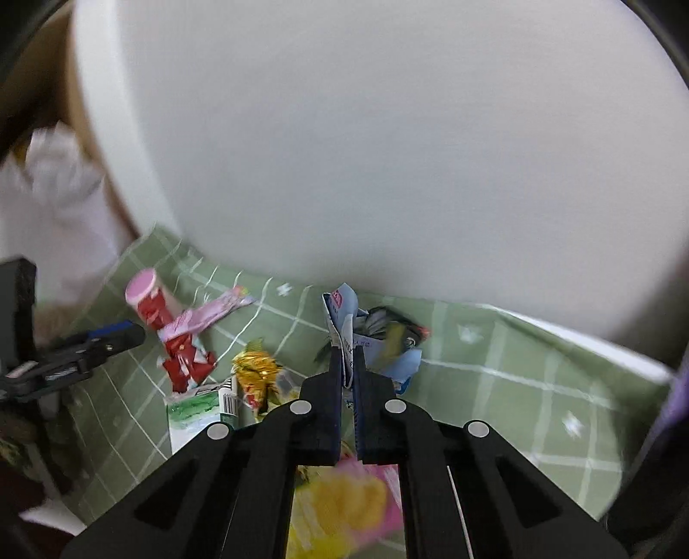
* **larger camera distance the spot at (422, 117) or the spot at (447, 210):** the spot at (447, 210)
* **measured depth of the spot at (283, 183):** 7.7 inches
* **the spot at (348, 148) camera distance:** 6.0 inches
* **the spot at (335, 257) distance to camera:** 8.9 inches
* **the spot at (477, 318) depth estimate:** 6.2 inches
* **3D distance between the spot at (348, 148) and the spot at (436, 335):** 5.4 inches
* **the spot at (436, 335) camera depth:** 6.9 inches
* **the spot at (422, 117) to the spot at (447, 210) straight line:** 2.3 inches
